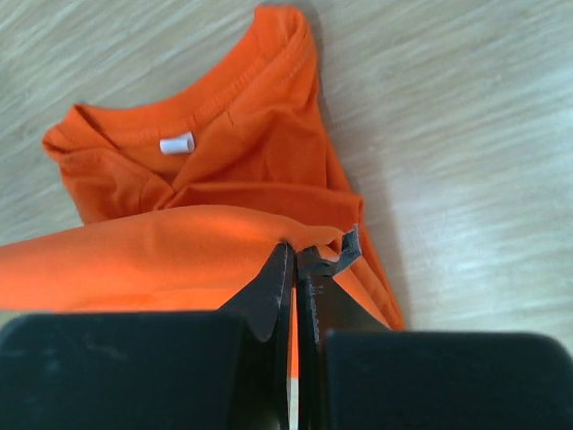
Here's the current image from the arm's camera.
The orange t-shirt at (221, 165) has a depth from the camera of 27 cm.
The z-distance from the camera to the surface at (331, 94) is 24 cm.
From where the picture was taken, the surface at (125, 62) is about 29 cm away.
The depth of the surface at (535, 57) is 20 cm.
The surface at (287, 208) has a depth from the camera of 26 cm.
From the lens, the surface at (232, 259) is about 17 cm away.
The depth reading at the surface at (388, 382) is 3 cm.
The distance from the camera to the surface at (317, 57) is 24 cm.
